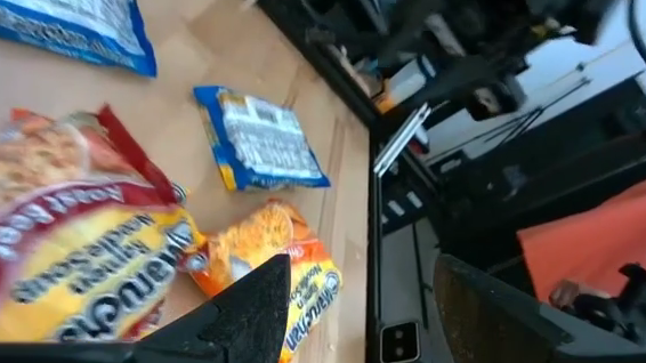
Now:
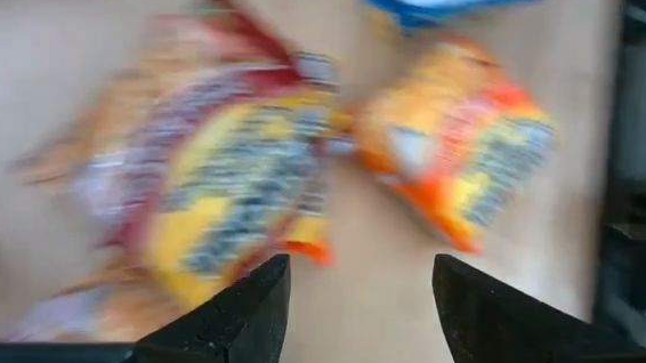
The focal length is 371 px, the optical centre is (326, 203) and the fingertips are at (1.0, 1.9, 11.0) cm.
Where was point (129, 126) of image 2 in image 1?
out of view
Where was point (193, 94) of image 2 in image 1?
[63, 188]
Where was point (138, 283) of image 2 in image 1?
out of view
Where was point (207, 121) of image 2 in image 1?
[74, 216]
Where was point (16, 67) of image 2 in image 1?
out of view
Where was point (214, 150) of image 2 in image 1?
[78, 245]
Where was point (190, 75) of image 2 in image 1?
[60, 171]
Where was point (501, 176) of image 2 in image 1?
[306, 310]
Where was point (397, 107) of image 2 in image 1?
[236, 242]
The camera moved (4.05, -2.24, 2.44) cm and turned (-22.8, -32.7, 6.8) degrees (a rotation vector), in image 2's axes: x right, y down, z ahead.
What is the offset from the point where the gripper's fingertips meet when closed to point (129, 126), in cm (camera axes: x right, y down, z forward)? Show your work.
Match in image 1: out of view, so can't triangulate
Depth by eye ~ 15.1 cm
Right of the camera = (x - centre x) * depth / focal length = (129 - 326) * 15.1 / 371 = -8.0 cm
Down from the camera = (y - centre y) * depth / focal length = (126 - 203) * 15.1 / 371 = -3.1 cm
From the fingertips = (right, down, depth) - fingertips = (-8.0, -3.1, 15.1) - (1.0, 1.9, 11.0) = (-9.0, -5.0, 4.1) cm
Between the fingers? no
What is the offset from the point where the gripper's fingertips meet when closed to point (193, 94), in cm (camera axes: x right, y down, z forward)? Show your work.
Match in image 1: (63, 188)
Lens distortion: small
With the camera's turn undone = (63, 188) rotated by (22.8, 32.7, -6.8) degrees = (293, 62)
Parallax in x = 293 - 193 = 100 px
Pixels from centre = 293 - 326 = -33 px
Depth = (focal length * move right - pixels from centre * move ahead) / parallax = (371 * 4.05 - (-33) * 2.44) / 100 = (1502.55 - (-80.52)) / 100 = 1583.07 / 100 = 15.8 cm
Right of the camera = (x - centre x) * depth / focal length = (193 - 326) * 15.8 / 371 = -5.7 cm
Down from the camera = (y - centre y) * depth / focal length = (94 - 203) * 15.8 / 371 = -4.6 cm
From the fingertips = (right, down, depth) - fingertips = (-5.7, -4.6, 15.8) - (1.0, 1.9, 11.0) = (-6.7, -6.5, 4.8) cm
Between the fingers? no
